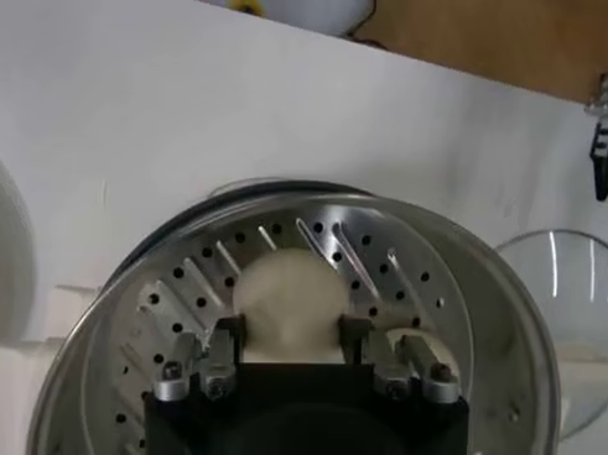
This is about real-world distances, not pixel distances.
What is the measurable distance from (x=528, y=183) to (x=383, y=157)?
184mm

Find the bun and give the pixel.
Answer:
(286, 303)

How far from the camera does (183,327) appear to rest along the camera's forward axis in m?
0.269

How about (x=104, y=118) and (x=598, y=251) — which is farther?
(x=598, y=251)

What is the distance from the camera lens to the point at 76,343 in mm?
198

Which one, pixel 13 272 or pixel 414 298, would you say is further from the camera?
pixel 13 272

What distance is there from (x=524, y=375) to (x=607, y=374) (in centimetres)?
29.0

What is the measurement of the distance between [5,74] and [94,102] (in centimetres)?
7.5

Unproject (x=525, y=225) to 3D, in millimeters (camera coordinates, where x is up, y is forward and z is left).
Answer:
(2, 500, -262)

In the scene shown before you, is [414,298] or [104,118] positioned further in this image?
[104,118]

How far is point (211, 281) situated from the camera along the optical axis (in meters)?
0.267

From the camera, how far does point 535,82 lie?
4.362ft

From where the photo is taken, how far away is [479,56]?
1.273 m

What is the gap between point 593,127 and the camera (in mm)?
504

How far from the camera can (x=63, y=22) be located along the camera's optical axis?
0.336 meters

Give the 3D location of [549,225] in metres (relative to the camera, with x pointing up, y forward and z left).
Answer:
(0.002, 0.506, -0.292)

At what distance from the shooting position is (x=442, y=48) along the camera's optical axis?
124.0cm

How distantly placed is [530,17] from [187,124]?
133.1cm

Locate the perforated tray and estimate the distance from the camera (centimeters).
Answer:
[182,309], 26.5 centimeters
